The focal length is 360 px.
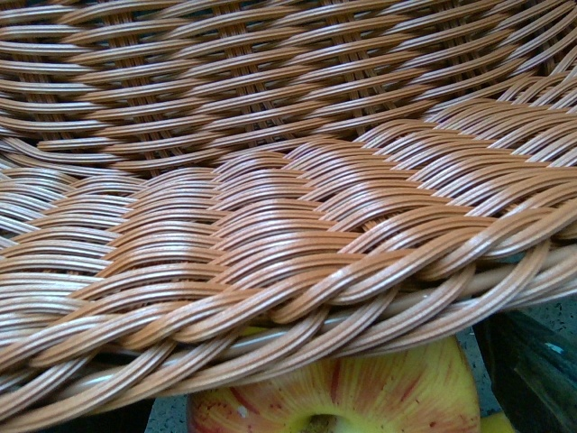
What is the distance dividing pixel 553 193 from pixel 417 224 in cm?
2.5

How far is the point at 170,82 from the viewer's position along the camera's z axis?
0.106 metres

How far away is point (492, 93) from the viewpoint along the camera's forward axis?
0.115m

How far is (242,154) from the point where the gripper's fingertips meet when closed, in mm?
50

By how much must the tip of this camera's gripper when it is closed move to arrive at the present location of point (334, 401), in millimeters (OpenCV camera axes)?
(1, 16, -27)

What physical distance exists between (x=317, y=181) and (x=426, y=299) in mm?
44

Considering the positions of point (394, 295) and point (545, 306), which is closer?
point (394, 295)

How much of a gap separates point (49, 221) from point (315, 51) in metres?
0.088

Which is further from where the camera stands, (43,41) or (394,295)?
(43,41)

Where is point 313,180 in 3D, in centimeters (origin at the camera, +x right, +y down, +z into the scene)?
(0.7, -1.1, 9.5)

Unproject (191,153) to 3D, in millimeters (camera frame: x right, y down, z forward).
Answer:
(-30, -21, 111)

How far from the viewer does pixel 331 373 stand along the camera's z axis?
73 millimetres

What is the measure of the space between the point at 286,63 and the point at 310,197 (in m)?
0.048

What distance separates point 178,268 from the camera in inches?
2.63

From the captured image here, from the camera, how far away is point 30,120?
0.353ft

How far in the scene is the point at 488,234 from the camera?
0.059 meters

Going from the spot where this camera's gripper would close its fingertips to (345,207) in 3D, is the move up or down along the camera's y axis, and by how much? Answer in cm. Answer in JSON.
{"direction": "up", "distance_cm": 2.4}

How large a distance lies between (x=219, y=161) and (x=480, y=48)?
3.56 inches

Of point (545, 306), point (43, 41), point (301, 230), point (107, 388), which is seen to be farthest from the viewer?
point (545, 306)

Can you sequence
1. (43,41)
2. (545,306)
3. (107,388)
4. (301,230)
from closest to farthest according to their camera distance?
(107,388) → (301,230) → (43,41) → (545,306)

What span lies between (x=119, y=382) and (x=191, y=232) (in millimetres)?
34

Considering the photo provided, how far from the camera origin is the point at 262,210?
85 mm

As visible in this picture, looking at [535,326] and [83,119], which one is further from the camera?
[83,119]

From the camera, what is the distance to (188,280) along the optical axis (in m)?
0.067

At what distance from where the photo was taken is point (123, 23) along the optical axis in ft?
0.337

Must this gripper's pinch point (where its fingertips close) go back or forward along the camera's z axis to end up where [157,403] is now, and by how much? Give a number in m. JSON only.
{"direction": "forward", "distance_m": 0.030}

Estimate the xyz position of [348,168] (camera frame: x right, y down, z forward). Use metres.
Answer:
(0.016, -0.014, 0.094)
